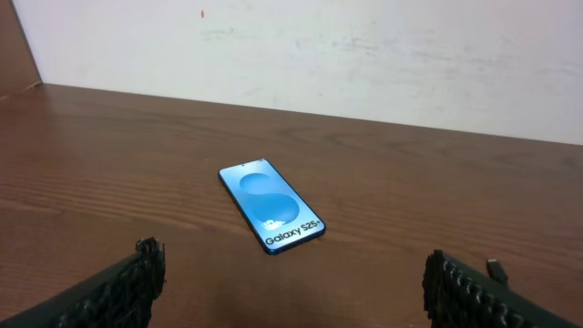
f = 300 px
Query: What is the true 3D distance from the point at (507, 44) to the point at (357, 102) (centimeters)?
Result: 27.9 cm or so.
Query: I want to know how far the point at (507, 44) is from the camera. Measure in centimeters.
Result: 52.3 cm from the camera.
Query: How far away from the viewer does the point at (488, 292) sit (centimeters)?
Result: That's 6.8 cm.
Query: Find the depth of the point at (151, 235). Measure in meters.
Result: Roughly 0.308 m.
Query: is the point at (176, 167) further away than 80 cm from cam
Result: No.
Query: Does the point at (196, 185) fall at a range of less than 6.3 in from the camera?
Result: No.
